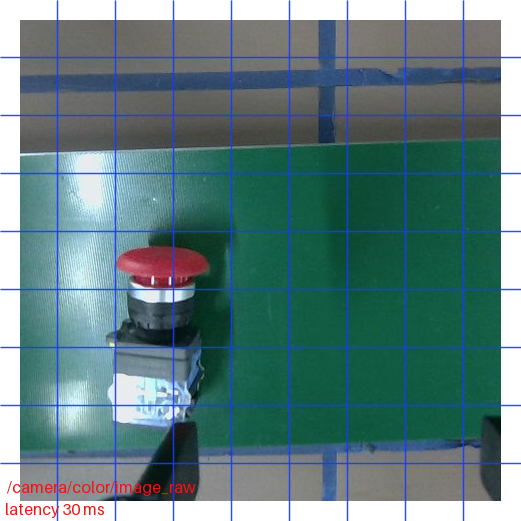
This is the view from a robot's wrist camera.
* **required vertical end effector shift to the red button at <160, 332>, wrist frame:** 0.02 m up
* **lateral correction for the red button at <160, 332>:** left
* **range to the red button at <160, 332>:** 0.21 m
